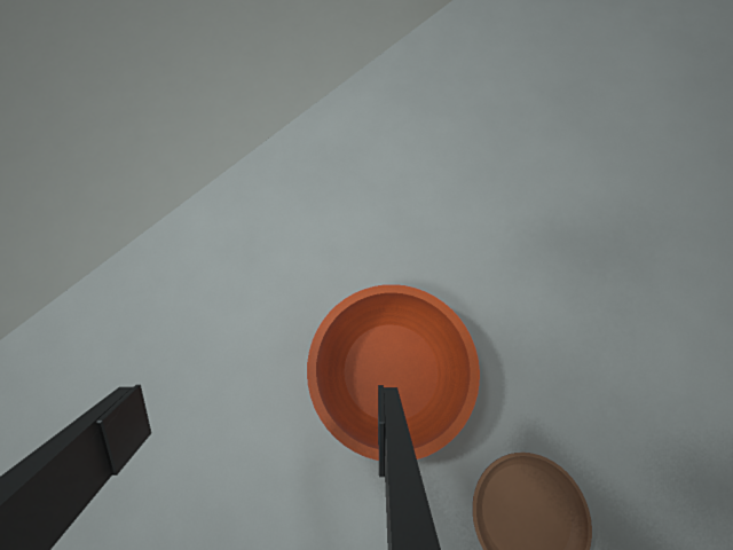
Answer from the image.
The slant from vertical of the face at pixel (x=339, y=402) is 32 degrees.
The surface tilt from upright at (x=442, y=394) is 39 degrees.
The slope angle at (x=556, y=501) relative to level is 0 degrees.
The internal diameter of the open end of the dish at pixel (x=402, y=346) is 7.3 cm.
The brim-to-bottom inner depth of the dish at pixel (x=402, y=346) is 2.6 cm.
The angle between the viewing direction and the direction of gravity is 20 degrees.
